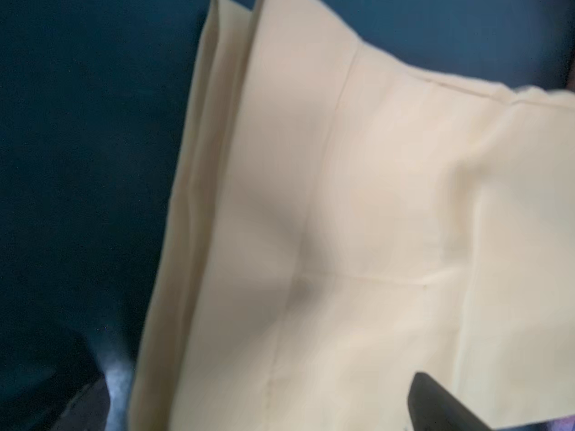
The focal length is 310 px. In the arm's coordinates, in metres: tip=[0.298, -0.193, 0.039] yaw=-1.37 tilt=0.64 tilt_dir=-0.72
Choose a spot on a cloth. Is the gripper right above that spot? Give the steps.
Cloth: pixel (409, 218)
Going straight down, the gripper lands at: (213, 351)
Gap right in the picture ≈ 0.086 m
Gap up in the picture ≈ 0.047 m
Picture right, in the arm's axes = (cos(yaw), sin(yaw)) = (cos(-1.37), sin(-1.37)) = (0.199, -0.980)
Picture up, in the arm's axes = (-sin(yaw), cos(yaw)) = (0.980, 0.199)
Move = gap right * picture right + gap up * picture up = 0.086 * (0.199, -0.980) + 0.047 * (0.980, 0.199) = (0.063, -0.075) m
Goal = tip + move = (0.298, -0.193) + (0.063, -0.075) = (0.361, -0.268) m
Length of the move = sqrt(0.063^2 + (-0.075)^2) = 0.098 m
Lined up (within 0.02 m)? 0.098 >= 0.02, so no
